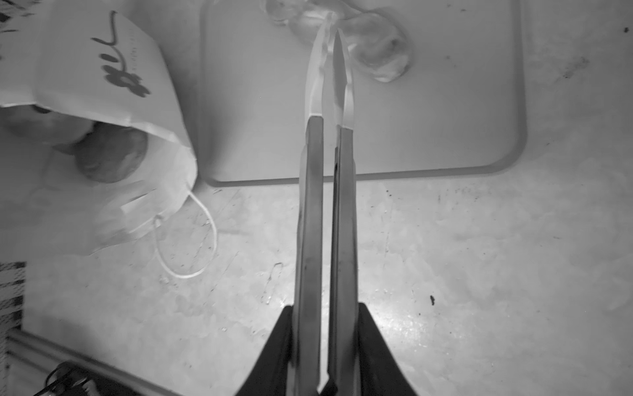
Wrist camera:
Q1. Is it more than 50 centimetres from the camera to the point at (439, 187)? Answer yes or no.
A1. No.

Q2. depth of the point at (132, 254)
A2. It's 37 centimetres away.

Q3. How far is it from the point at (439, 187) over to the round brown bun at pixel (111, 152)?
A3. approx 44 centimetres

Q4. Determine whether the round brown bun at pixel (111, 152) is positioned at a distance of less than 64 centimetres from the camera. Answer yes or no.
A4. Yes.

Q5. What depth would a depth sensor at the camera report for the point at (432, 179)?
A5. Approximately 23 centimetres.

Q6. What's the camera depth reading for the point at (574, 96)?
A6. I'd estimate 20 centimetres.

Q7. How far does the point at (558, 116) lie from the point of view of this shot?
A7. Maybe 20 centimetres.

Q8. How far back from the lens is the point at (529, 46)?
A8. I'd say 21 centimetres.

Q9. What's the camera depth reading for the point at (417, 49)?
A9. The camera is 24 centimetres from the point at (417, 49).

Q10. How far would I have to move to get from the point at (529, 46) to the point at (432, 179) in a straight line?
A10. Around 14 centimetres.

